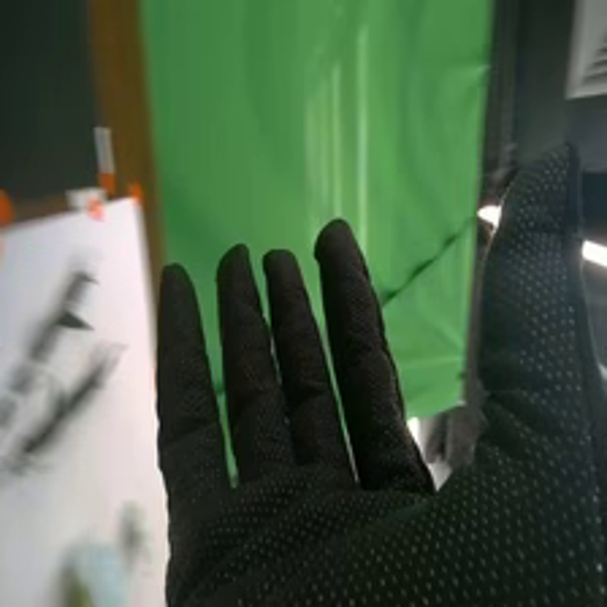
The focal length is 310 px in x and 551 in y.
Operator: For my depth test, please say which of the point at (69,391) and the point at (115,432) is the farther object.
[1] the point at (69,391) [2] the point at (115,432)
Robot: 2
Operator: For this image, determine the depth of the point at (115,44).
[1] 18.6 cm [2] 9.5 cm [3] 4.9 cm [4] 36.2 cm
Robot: 4
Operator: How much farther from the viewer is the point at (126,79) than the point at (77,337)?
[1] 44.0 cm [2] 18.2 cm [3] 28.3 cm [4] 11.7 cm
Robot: 4
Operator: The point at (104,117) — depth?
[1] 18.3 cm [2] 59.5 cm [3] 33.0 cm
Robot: 3
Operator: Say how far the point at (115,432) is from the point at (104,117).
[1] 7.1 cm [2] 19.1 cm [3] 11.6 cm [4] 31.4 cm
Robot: 2
